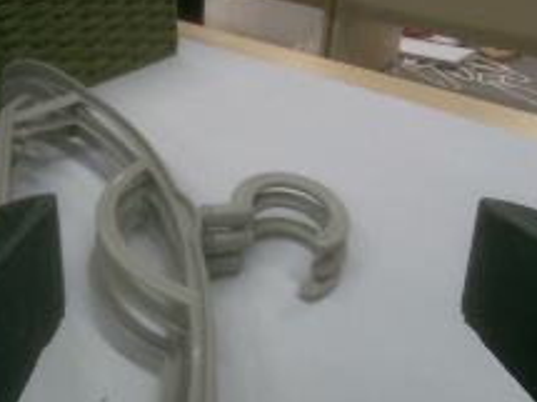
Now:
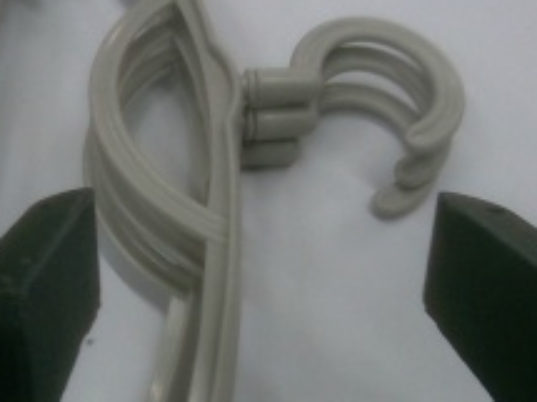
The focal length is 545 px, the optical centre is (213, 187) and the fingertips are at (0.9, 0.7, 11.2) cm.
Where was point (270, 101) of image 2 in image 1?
[221, 225]
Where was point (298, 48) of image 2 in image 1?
[235, 191]
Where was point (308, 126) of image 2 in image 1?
[248, 243]
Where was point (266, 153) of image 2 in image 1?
[220, 264]
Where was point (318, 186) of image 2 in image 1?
[259, 284]
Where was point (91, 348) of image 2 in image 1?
out of view
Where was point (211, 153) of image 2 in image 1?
[185, 256]
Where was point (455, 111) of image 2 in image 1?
[344, 224]
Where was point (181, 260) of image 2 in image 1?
[170, 328]
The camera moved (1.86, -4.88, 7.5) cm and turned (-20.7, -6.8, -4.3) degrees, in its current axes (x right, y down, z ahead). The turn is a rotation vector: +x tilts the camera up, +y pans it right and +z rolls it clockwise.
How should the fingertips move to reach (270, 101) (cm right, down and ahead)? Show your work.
Match in image 1: (221, 225)
Lens distortion: small
Without the rotation = (221, 225) rotated by (20.7, 6.8, 4.3) degrees = (293, 26)
Shift in y = 26 - 101 = -75 px
Pixels from centre = 26 - 187 = -161 px
Depth = (focal length * move down - pixels from centre * move ahead) / shift = (545 * (-4.88) - (-161) * 7.5) / (-75) = (-2659.6 - (-1207.5)) / (-75) = -1452.1 / (-75) = 19.4 cm
Right of the camera = (x - centre x) * depth / focal length = (270 - 213) * 19.4 / 545 = 2.0 cm
Down from the camera = (y - centre y) * depth / focal length = (101 - 187) * 19.4 / 545 = -3.1 cm
From the fingertips = (right, down, depth) - fingertips = (2.0, -3.1, 19.4) - (0.9, 0.7, 11.2) = (1.1, -3.8, 8.2) cm
Between the fingers? no
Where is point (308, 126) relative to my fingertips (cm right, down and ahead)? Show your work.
Match in image 1: (248, 243)
Lens distortion: small
Without the rotation = (248, 243) rotated by (20.7, 6.8, 4.3) degrees = (320, 47)
Shift in y = 47 - 126 = -79 px
Pixels from centre = 47 - 187 = -140 px
Depth = (focal length * move down - pixels from centre * move ahead) / shift = (545 * (-4.88) - (-140) * 7.5) / (-79) = (-2659.6 - (-1050)) / (-79) = -1609.6 / (-79) = 20.4 cm
Right of the camera = (x - centre x) * depth / focal length = (308 - 213) * 20.4 / 545 = 3.6 cm
Down from the camera = (y - centre y) * depth / focal length = (126 - 187) * 20.4 / 545 = -2.3 cm
From the fingertips = (right, down, depth) - fingertips = (3.6, -2.3, 20.4) - (0.9, 0.7, 11.2) = (2.7, -3.0, 9.2) cm
Between the fingers? no
